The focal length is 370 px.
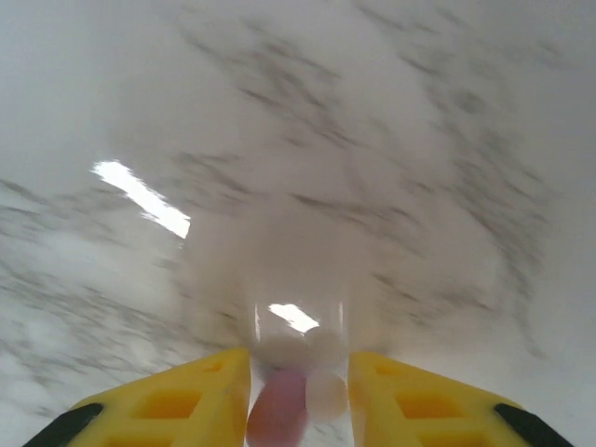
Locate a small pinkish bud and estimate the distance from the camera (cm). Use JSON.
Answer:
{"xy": [277, 412], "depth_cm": 8.2}

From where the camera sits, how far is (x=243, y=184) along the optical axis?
0.265 ft

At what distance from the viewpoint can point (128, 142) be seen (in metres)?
0.077

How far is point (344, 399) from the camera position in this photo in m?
0.094

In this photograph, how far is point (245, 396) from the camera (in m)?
0.087

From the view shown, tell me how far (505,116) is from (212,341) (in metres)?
0.088

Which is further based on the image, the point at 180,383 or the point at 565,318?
the point at 565,318

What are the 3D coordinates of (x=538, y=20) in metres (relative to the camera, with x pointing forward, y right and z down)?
(0.069, 0.045, -0.039)

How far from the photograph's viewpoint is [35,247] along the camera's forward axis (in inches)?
3.40

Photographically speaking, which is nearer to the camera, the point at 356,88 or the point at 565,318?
the point at 356,88

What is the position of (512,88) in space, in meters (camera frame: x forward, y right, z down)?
(0.073, 0.043, -0.027)

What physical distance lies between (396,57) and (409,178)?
0.082 feet

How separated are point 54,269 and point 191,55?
2.43 inches

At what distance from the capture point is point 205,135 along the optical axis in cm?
7.7

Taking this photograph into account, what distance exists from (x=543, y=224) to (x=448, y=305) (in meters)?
0.029

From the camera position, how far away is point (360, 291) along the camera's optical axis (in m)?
0.091

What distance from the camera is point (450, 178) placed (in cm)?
8.0
